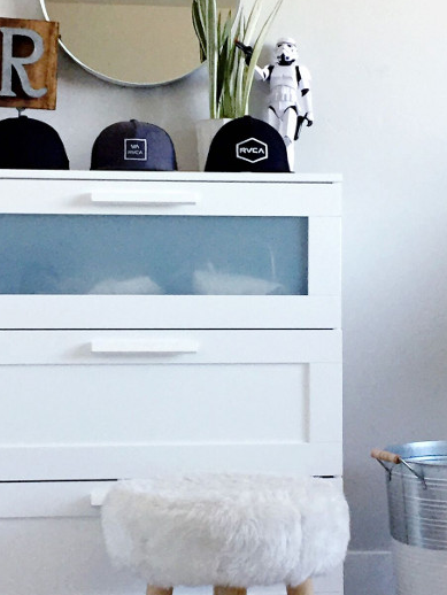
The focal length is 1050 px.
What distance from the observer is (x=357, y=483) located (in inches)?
93.1

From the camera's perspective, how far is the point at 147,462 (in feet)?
6.30

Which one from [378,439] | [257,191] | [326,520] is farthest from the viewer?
[378,439]

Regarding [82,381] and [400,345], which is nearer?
[82,381]

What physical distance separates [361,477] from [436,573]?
0.39 meters

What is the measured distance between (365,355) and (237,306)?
1.76ft

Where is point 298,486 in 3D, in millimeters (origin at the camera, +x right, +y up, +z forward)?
(122, -307, 1733)

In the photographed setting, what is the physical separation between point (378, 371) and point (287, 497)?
0.78 m

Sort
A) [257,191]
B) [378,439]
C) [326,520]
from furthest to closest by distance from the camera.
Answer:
[378,439]
[257,191]
[326,520]

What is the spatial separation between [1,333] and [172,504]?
49cm

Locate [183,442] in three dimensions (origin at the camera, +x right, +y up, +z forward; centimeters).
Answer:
(-7, -26, 193)

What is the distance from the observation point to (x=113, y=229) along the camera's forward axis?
1932 millimetres

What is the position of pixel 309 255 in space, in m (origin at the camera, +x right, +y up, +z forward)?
(0.16, 0.08, 1.95)

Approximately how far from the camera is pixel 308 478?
181 centimetres

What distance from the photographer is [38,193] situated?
1.90 meters

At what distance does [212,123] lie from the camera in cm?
219

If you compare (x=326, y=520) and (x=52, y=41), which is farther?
(x=52, y=41)

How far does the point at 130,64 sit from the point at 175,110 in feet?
0.46

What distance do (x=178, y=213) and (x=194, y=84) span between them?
49cm

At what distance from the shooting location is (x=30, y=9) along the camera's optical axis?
2261 mm

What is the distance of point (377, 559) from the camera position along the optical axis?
2358 millimetres

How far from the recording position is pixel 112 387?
192 cm
